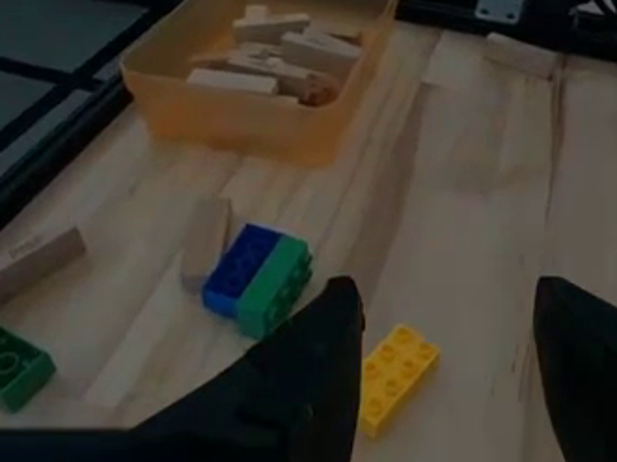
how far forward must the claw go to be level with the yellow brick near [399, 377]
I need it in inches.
~8.0 inches
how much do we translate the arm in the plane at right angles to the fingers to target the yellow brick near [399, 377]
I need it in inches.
Left 0.4 inches, down 6.3 inches
